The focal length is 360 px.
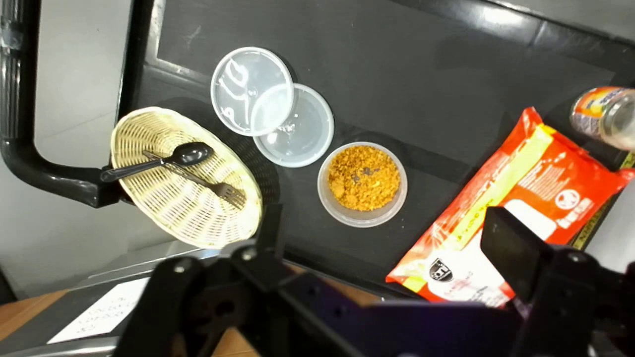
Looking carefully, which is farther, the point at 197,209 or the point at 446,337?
the point at 197,209

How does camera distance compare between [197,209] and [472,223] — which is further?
[197,209]

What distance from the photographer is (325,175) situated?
50.1 centimetres

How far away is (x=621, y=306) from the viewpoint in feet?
0.362

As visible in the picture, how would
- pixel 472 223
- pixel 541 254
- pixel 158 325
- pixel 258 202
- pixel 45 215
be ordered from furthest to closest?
1. pixel 45 215
2. pixel 258 202
3. pixel 472 223
4. pixel 541 254
5. pixel 158 325

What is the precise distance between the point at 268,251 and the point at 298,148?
1.323 ft

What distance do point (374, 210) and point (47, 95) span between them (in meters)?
1.592

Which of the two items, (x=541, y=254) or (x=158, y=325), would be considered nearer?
(x=158, y=325)

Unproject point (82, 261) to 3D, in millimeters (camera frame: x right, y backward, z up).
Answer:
(-1067, -1648, -375)

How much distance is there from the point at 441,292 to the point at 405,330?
1.513ft

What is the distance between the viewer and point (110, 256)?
5.289 feet

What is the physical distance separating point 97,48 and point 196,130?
1241mm

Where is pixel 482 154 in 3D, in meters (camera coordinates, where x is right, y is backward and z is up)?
(0.217, -0.480, 0.032)

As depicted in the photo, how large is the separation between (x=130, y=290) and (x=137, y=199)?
0.767 meters

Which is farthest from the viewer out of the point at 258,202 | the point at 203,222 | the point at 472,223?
the point at 203,222

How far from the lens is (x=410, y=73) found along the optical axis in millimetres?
466

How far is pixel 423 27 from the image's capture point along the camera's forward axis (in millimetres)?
449

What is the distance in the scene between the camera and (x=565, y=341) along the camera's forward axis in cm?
7.3

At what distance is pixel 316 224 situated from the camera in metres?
0.553

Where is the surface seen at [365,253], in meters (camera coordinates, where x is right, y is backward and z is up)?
(0.072, -0.553, -0.114)

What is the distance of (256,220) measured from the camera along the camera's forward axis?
513mm

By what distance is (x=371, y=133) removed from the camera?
49.6cm

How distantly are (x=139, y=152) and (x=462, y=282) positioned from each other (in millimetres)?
494
